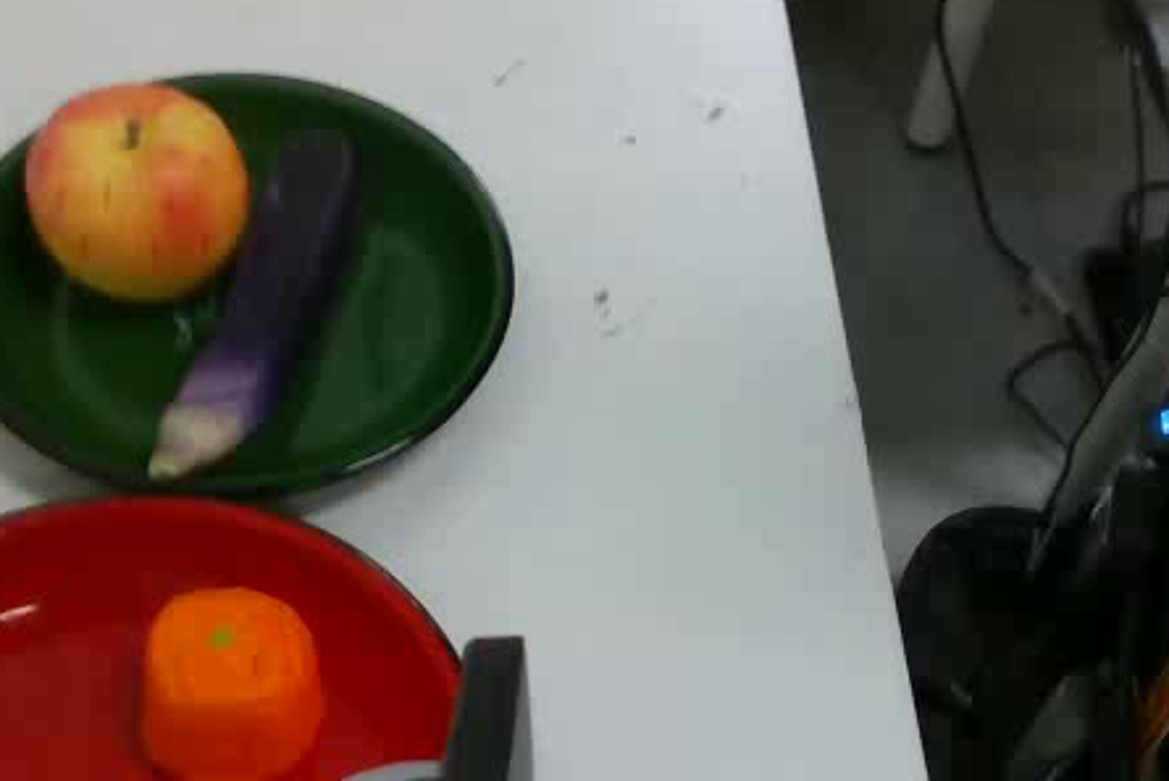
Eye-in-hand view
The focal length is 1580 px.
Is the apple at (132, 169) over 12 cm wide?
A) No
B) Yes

A

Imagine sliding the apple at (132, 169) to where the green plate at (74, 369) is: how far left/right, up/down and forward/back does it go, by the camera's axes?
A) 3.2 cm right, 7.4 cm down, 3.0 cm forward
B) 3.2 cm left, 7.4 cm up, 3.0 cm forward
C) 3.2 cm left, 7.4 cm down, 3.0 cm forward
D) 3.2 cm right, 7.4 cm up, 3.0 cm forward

C

